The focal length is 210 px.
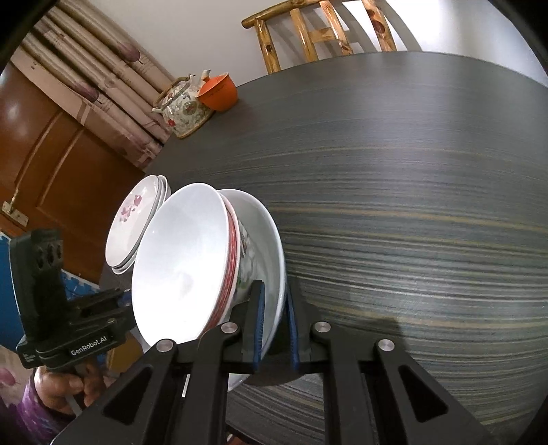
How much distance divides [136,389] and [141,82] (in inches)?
40.13

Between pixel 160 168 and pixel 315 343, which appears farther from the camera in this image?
pixel 160 168

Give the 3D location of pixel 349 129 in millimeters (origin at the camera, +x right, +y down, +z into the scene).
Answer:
(85, -114, 203)

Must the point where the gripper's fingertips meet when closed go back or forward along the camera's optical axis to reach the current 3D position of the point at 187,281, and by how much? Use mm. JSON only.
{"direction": "forward", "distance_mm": 22}

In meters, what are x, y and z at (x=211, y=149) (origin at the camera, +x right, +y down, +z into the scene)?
(-0.105, -0.142, 0.333)

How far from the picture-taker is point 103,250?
780mm

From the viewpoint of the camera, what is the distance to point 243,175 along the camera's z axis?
25.1 cm

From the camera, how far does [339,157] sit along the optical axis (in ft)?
0.629

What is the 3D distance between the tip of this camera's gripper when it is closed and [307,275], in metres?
0.038

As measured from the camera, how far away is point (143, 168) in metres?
0.827

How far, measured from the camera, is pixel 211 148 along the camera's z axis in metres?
0.336

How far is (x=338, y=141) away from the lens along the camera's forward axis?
0.203 m

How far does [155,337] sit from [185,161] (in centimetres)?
34.0

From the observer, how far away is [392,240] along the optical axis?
0.136 m

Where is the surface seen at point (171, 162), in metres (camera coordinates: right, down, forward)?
(-0.227, -0.156, 0.413)

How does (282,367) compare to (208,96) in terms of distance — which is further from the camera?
(208,96)

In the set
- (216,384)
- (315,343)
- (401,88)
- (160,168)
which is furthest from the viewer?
(160,168)

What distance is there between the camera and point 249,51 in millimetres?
505

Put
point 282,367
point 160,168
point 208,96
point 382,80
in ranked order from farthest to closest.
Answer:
point 160,168
point 208,96
point 382,80
point 282,367

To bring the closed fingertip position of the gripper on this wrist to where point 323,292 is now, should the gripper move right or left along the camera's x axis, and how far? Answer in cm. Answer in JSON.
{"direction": "right", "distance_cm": 3.5}

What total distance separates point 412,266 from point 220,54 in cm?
82.5

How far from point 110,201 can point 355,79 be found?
1050mm

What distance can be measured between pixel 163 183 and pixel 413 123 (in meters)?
0.342

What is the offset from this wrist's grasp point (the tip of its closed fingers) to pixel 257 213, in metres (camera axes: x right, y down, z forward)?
(-0.011, -0.048, 0.003)

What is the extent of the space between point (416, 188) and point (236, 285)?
153mm

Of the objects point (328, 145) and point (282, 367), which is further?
point (328, 145)

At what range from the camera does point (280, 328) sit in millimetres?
147
